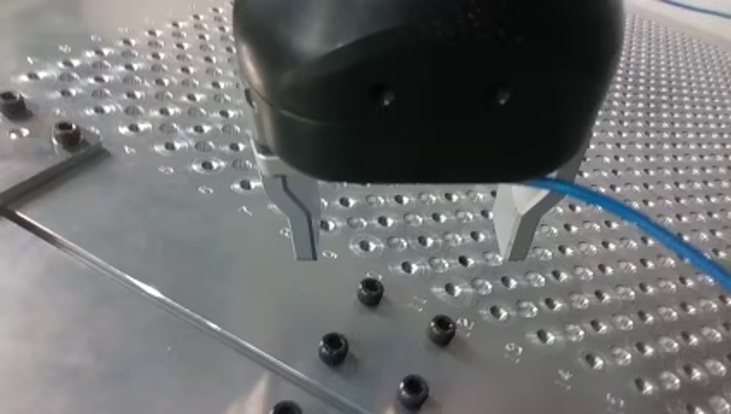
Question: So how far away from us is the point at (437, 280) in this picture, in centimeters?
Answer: ~21.6 cm

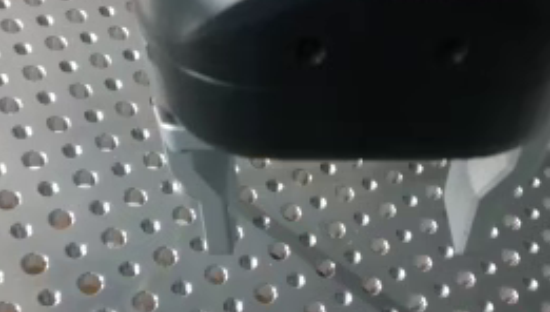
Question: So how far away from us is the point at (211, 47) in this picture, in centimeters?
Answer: ~8.3 cm

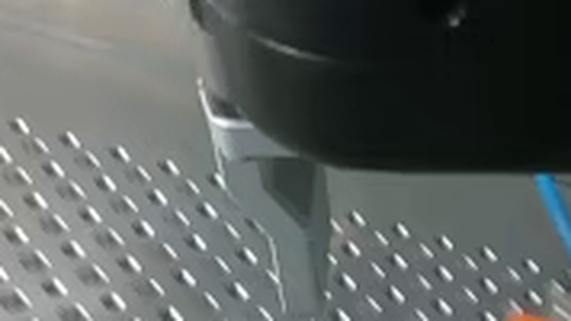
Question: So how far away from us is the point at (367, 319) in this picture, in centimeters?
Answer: ~37.0 cm

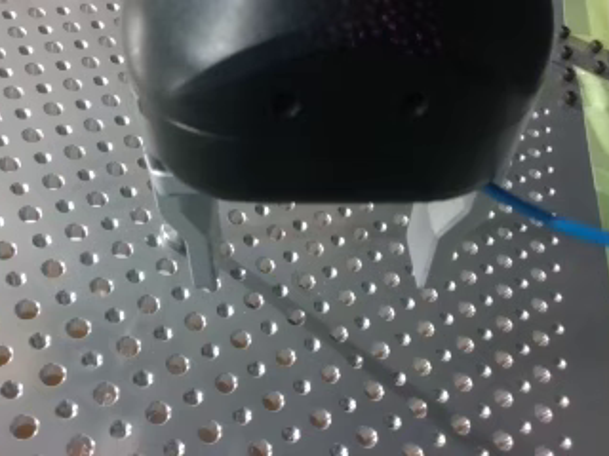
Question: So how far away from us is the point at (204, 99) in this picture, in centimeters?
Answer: ~8.1 cm

